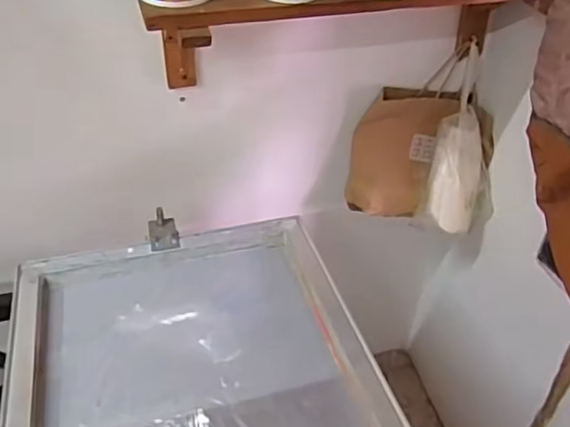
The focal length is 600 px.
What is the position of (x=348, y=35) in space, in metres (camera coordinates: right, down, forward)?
(0.115, -0.321, 1.061)

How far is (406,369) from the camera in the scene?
5.590 feet

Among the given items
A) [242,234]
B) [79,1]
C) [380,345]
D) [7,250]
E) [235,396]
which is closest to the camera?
[235,396]

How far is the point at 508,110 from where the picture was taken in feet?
3.643

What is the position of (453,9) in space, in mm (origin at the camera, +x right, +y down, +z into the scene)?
(305, -369, 1059)

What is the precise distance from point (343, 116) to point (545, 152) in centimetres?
47.7

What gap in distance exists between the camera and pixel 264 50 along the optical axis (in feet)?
3.381

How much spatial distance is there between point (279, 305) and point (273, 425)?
7.57 inches

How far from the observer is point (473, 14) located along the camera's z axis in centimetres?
105.8

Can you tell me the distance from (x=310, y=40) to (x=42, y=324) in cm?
63.3

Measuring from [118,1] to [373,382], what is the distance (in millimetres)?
665

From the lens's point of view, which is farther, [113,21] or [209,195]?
[209,195]

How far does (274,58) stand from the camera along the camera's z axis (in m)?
1.047

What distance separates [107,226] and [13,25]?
0.395 meters

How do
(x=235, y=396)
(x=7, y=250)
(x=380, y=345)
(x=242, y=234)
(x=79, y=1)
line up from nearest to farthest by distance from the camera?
(x=235, y=396)
(x=79, y=1)
(x=242, y=234)
(x=7, y=250)
(x=380, y=345)

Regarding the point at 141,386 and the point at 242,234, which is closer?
the point at 141,386

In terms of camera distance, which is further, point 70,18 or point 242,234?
point 242,234

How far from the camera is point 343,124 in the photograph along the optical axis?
1.167 metres

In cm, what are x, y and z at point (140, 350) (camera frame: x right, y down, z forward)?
(-20.0, 18.9, 84.6)

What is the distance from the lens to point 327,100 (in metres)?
1.122

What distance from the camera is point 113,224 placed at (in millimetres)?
1122

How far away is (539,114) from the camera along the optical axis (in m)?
0.727

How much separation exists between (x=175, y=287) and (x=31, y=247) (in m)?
0.353
